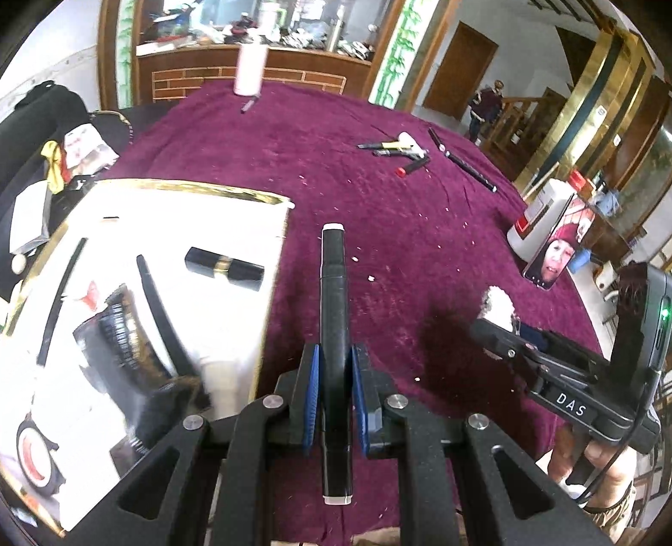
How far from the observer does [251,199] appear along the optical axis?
9.10 inches

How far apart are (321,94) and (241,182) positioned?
511 mm

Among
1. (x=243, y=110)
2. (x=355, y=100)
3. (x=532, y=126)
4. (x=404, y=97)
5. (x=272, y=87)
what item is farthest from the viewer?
(x=532, y=126)

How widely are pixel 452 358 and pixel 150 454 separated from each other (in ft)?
0.814

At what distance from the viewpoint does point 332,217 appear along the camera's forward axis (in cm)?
30.3

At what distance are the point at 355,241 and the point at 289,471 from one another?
231 millimetres

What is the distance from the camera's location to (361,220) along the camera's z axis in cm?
31.3

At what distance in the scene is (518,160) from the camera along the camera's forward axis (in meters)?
2.486

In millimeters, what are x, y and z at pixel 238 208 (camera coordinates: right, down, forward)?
(-93, -62, 234)

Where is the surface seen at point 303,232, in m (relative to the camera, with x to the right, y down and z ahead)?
(-0.035, -0.043, 0.275)

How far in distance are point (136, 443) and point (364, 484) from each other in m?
0.150

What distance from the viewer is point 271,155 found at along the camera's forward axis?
1.164 feet

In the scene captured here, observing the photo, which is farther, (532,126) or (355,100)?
(532,126)

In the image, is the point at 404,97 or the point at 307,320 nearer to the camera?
the point at 307,320

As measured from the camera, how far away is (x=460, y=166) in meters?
0.544

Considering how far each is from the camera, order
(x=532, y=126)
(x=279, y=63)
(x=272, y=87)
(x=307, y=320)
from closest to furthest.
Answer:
(x=307, y=320)
(x=272, y=87)
(x=279, y=63)
(x=532, y=126)

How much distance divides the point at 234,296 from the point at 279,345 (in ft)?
0.178

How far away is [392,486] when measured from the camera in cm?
14.1

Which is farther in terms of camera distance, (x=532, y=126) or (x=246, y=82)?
(x=532, y=126)

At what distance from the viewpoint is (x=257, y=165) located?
0.330m

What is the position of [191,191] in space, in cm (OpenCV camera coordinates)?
(-14.2, -8.1, 22.2)

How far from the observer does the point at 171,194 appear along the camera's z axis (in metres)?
0.219

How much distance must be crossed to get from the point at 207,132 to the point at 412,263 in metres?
0.386
